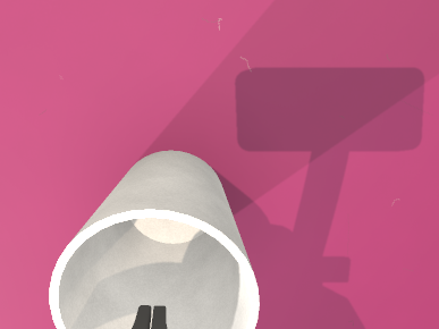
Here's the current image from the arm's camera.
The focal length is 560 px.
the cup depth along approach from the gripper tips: 3.9 inches.
